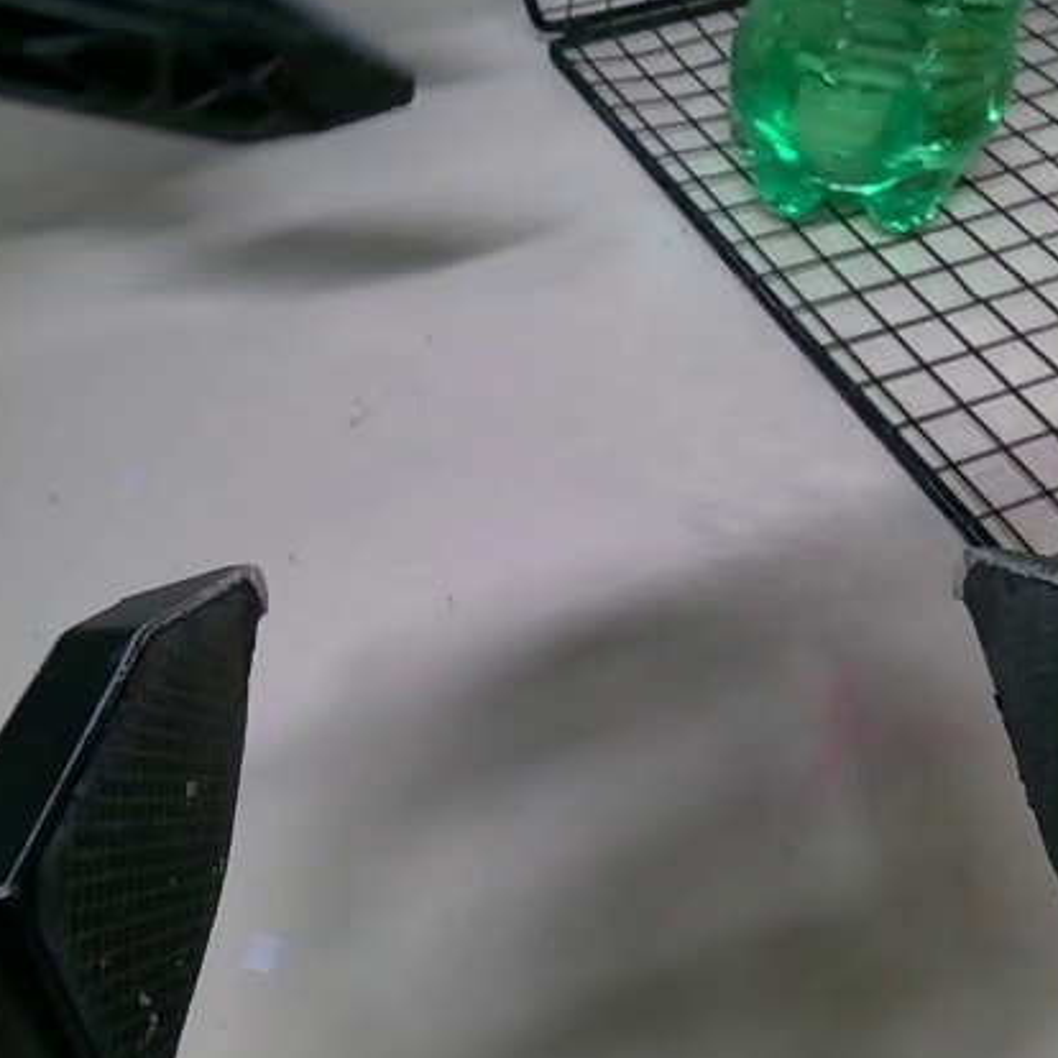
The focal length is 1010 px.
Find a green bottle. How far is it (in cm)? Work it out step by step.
Position in the image: (875, 60)
Edge pixels: (732, 89), (1010, 89)
Apparent size = 1010 - 732 = 278 px
Actual size ≈ 6.0 cm
Depth = focal length × actual size / apparent size = 1010 × 6.0 / 278 = 21.8 cm
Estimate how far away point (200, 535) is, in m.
0.187
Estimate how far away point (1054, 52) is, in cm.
28.9
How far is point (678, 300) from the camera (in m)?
0.227
